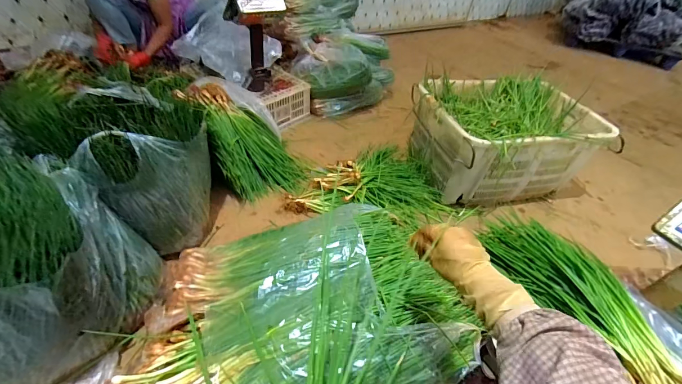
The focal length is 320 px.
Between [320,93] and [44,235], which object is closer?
[44,235]

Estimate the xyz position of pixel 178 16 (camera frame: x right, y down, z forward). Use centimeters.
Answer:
(-87.9, -94.9, 172.2)

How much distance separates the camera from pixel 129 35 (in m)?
1.603

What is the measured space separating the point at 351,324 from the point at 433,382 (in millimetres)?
192

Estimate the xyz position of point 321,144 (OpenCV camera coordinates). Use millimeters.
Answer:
(-94, -226, 1533)

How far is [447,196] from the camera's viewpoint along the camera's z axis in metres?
1.245

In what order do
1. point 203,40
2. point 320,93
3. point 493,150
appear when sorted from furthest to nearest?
1. point 320,93
2. point 203,40
3. point 493,150

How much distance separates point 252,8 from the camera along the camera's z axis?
1.181m

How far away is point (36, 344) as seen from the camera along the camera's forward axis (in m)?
0.636

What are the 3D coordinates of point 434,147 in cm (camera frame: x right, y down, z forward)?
(36.5, -17.5, 124.6)

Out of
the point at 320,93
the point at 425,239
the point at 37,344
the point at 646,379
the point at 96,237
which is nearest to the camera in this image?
the point at 425,239

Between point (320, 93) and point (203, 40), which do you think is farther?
point (320, 93)

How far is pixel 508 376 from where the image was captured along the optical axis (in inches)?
12.38

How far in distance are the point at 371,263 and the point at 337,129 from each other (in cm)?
110.2

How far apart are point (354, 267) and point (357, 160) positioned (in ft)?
2.600

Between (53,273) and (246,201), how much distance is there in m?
0.655

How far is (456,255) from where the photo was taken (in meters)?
0.403

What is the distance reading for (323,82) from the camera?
1.620m

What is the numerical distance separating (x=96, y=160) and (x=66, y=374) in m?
0.485

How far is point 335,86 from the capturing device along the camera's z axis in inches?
60.84

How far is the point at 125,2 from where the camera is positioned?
153.3cm

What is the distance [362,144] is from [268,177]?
1.741 ft

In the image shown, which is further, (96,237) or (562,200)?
(562,200)
